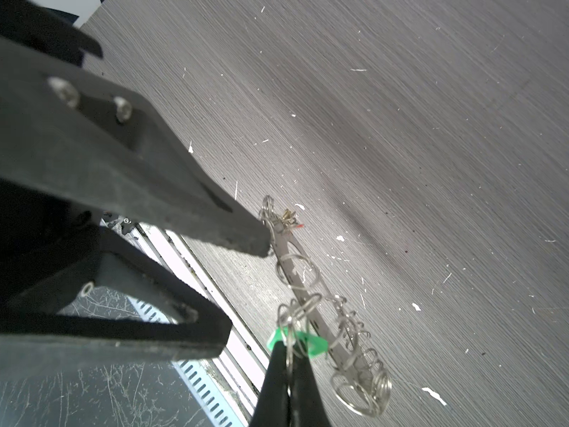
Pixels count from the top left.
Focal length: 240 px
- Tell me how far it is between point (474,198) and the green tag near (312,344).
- 35.8 cm
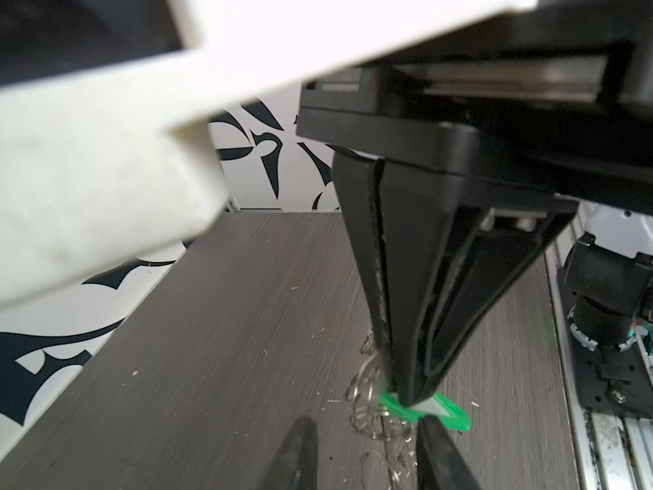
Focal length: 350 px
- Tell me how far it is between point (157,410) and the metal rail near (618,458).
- 55.6 cm
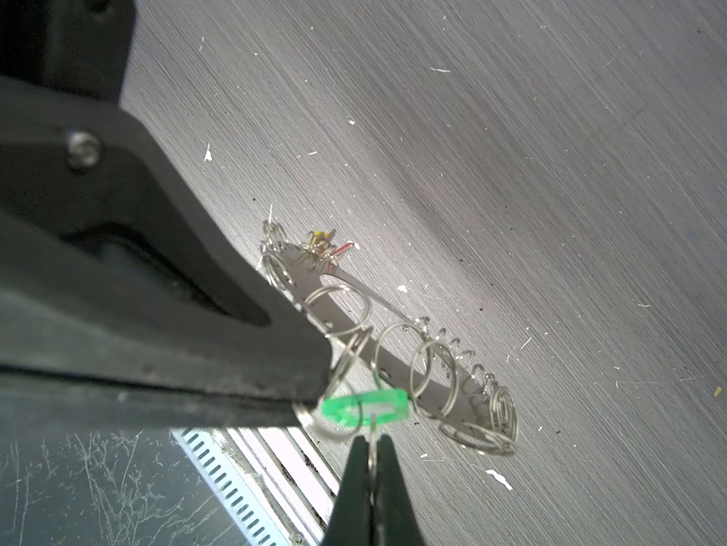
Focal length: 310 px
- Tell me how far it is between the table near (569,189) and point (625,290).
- 12.6 cm
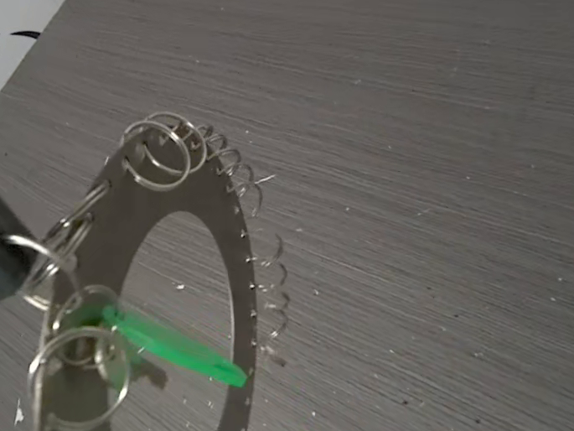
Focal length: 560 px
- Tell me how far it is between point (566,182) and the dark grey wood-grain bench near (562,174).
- 0.6 cm
